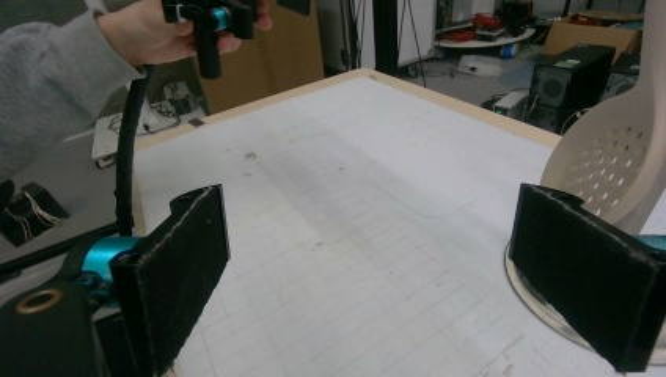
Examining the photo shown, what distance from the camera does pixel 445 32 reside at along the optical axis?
2.761 metres

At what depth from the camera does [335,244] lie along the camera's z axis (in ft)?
1.186

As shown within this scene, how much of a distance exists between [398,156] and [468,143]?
10.4 cm

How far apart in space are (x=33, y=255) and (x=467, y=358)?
166.0 cm

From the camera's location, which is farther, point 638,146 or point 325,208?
point 325,208

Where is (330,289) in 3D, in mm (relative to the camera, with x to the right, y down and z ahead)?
(-2, 94, 314)

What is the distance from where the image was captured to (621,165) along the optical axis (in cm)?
20.7

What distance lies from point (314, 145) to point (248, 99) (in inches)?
63.40

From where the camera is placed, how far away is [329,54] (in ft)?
8.124

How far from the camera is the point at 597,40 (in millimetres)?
2114

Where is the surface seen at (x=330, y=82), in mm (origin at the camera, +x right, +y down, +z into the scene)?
(-5, -240, 776)

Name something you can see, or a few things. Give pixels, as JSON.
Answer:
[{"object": "spoon", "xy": [610, 168]}]

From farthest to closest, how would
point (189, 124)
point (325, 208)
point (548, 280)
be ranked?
point (189, 124) → point (325, 208) → point (548, 280)

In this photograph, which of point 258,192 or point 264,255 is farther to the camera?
point 258,192

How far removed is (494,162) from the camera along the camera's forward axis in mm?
445

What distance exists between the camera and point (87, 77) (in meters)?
0.314

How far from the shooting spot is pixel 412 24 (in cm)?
229.3

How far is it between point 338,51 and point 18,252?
204.9 centimetres
